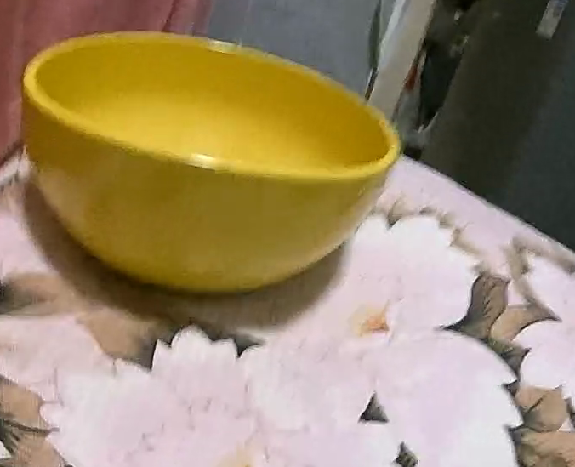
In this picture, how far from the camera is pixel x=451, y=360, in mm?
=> 186 millimetres
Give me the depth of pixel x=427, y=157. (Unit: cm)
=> 149.4 centimetres
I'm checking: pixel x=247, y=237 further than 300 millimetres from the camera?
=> No
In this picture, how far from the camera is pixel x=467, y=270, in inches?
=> 8.8 inches
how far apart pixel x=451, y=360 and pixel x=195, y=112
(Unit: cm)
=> 15.8 centimetres
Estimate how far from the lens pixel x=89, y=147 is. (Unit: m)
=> 0.132 metres
